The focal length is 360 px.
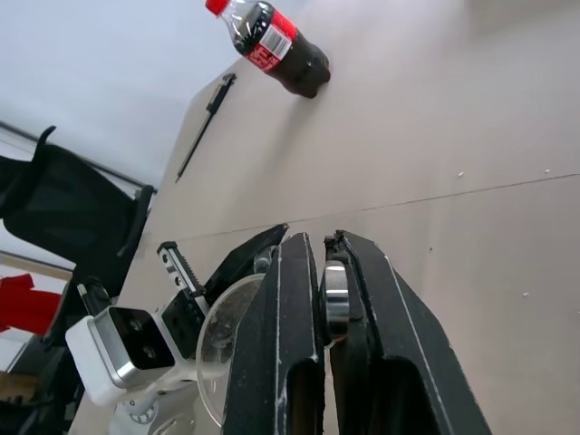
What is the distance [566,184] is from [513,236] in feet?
0.120

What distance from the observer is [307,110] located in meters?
0.419

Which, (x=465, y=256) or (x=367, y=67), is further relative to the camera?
(x=367, y=67)

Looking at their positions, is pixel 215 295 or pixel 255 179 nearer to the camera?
pixel 215 295

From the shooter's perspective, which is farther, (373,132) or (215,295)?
(373,132)

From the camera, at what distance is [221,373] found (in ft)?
0.573

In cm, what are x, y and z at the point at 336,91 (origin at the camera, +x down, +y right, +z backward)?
(-13.6, 5.5, -38.7)

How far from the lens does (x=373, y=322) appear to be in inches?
2.48

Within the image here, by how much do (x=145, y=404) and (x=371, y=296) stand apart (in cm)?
26.7

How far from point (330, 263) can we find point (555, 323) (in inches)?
6.27

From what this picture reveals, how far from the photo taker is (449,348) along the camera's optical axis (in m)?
0.061

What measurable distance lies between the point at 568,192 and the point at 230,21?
32.8cm

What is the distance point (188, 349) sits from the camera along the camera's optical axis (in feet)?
0.744

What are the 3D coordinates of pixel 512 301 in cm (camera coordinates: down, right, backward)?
(4.4, 11.9, -18.5)

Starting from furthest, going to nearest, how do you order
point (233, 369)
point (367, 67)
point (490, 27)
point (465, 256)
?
point (367, 67) → point (490, 27) → point (465, 256) → point (233, 369)

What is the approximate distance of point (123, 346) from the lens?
18.7cm

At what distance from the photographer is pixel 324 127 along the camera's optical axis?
14.97 inches

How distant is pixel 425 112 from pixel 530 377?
0.193 m

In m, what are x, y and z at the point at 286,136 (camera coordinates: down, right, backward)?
(-0.098, 0.002, -0.433)

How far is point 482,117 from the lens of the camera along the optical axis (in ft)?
0.782

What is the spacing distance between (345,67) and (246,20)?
116 mm

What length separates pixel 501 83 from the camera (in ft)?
0.776

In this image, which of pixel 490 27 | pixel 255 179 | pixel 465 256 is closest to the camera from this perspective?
pixel 465 256
